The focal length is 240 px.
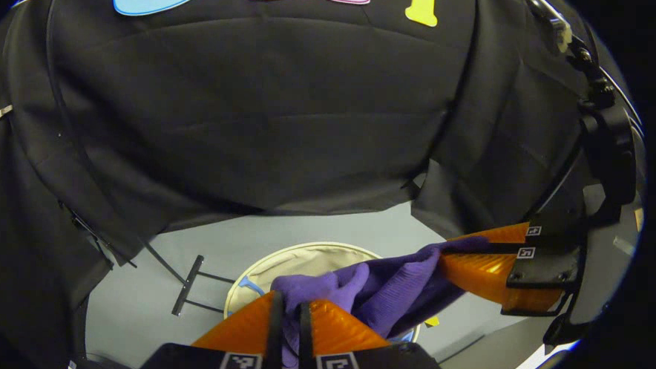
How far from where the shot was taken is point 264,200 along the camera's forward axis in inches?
35.63

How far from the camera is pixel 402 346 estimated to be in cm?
7.2

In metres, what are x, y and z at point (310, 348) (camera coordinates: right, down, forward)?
(-0.004, 0.080, 0.079)

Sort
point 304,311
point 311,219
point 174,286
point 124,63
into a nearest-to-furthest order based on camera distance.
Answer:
point 304,311
point 124,63
point 174,286
point 311,219

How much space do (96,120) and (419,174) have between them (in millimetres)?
1398

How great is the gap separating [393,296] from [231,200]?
0.824 m

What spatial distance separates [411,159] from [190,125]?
3.016ft

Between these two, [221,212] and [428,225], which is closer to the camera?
[221,212]

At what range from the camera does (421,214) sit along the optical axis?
116.7cm

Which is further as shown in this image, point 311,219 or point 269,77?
point 311,219

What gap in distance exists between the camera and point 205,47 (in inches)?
17.93

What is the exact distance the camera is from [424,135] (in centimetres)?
96.4

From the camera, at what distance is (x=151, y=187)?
2.301 feet

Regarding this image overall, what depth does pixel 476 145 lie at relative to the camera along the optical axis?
35.09 inches

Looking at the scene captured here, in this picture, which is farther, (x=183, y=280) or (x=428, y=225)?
(x=428, y=225)

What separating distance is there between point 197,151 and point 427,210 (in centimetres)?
109.3

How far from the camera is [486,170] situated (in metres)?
0.864

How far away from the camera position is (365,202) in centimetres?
111.5

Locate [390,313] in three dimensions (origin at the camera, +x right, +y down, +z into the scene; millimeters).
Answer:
(51, 109, 150)

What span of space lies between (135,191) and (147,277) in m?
0.447

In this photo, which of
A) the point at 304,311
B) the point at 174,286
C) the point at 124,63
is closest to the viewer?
the point at 304,311

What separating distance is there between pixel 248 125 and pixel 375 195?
2.324 feet

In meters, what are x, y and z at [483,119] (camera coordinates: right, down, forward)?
(0.680, -0.305, 0.825)
